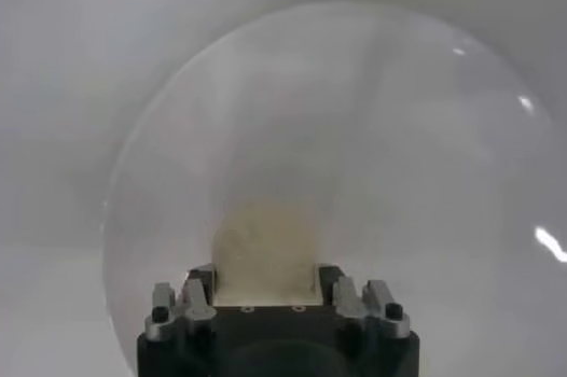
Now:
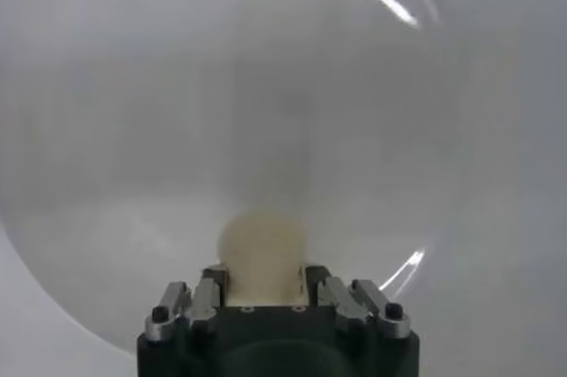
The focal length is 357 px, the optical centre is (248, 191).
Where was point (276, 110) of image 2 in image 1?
[390, 234]
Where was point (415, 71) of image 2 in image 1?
[535, 212]
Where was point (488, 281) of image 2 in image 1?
out of view
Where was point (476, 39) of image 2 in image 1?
out of view
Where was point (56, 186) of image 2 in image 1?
[164, 280]
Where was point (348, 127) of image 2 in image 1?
[459, 260]
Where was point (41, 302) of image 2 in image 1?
out of view
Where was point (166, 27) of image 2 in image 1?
[297, 141]
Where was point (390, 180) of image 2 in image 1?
[492, 316]
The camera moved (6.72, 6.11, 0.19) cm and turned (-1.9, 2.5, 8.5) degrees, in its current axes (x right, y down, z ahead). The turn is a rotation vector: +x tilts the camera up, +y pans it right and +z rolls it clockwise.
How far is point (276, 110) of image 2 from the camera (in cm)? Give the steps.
Same point in image 1: (390, 234)
Lens distortion: small
Without the rotation = (390, 234) rotated by (1.9, -2.5, -8.5) degrees = (376, 202)
Disparity in x = 376 - 276 = 100 px
Pixels from centre = 376 - 248 = 128 px
Depth = (focal length · move right - pixels from centre · move ahead) / disparity = (357 · 6.72 - 128 · 0.19) / 100 = (2399.04 - 24.32) / 100 = 2374.72 / 100 = 23.7 cm
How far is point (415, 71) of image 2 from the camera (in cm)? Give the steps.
Same point in image 1: (535, 212)
Lens distortion: small
Without the rotation = (535, 212) rotated by (1.9, -2.5, -8.5) degrees = (509, 160)
Disparity in x = 509 - 415 = 94 px
Pixels from centre = 509 - 248 = 261 px
Depth = (focal length · move right - pixels from centre · move ahead) / disparity = (357 · 6.72 - 261 · 0.19) / 94 = (2399.04 - 49.59) / 94 = 2349.45 / 94 = 25.0 cm
